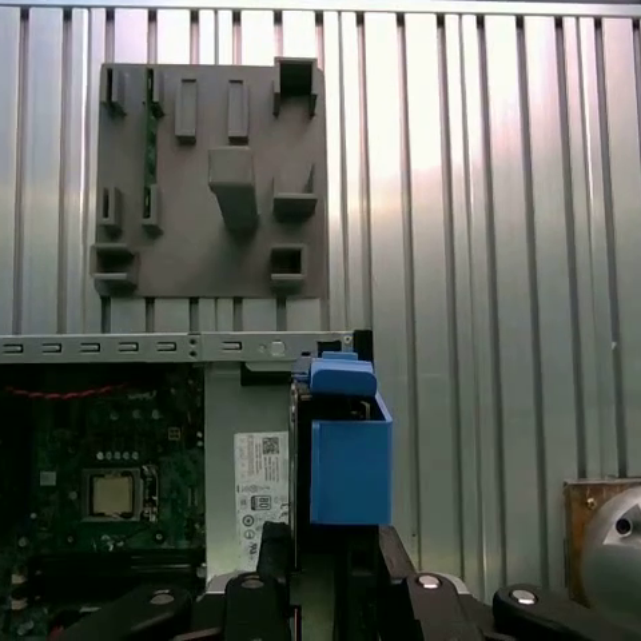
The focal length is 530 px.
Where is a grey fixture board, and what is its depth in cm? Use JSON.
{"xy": [211, 163], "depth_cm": 34.4}
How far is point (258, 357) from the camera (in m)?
0.309
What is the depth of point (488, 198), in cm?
50.5
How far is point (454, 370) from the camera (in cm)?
48.9
